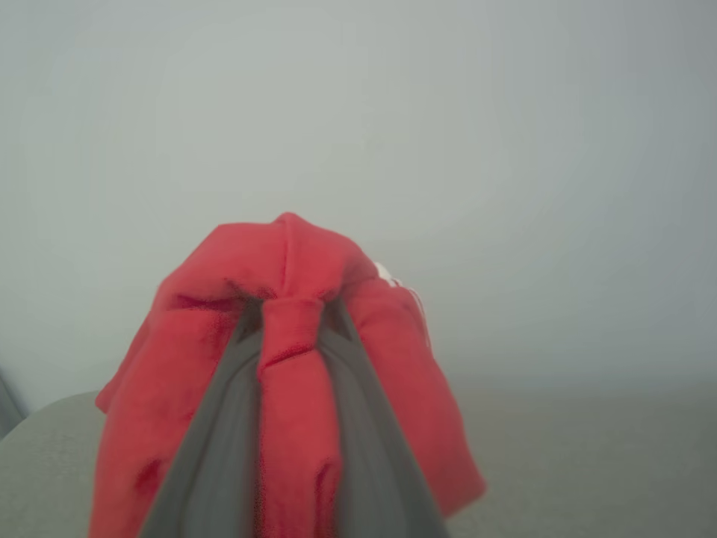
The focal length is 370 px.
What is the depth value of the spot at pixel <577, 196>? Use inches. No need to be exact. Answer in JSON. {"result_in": 19}
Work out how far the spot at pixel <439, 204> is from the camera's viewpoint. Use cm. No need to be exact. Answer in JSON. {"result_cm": 48}
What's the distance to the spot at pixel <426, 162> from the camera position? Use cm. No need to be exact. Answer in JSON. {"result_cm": 46}
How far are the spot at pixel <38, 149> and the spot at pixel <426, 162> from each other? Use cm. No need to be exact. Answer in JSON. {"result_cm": 51}
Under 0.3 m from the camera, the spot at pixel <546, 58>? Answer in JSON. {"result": false}
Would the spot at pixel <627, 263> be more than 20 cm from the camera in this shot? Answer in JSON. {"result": true}
